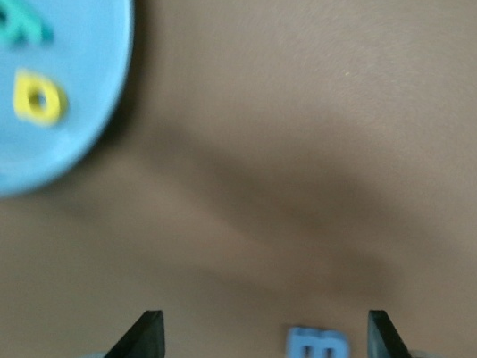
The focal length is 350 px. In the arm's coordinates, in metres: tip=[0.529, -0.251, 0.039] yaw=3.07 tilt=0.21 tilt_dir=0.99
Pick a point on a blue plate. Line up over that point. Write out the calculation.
Blue plate: pixel (84, 4)
Spot straight below the gripper: (279, 269)
Offset right in the image ≈ -0.097 m
Offset up in the image ≈ 0.149 m
Image right, in the arm's axes = (cos(yaw), sin(yaw)) = (cos(3.07), sin(3.07)) = (-0.997, 0.072)
Image up, in the arm's axes = (-sin(yaw), cos(yaw)) = (-0.072, -0.997)
Move = offset right × image right + offset up × image up = -0.097 × (-0.997, 0.072) + 0.149 × (-0.072, -0.997) = (0.086, -0.156) m
Goal = tip + move = (0.529, -0.251) + (0.086, -0.156) = (0.615, -0.407) m
Distance to move = √(0.086² + (-0.156)²) = 0.178 m
Lined up already (within 0.02 m)? 0.178 ≥ 0.02, so no
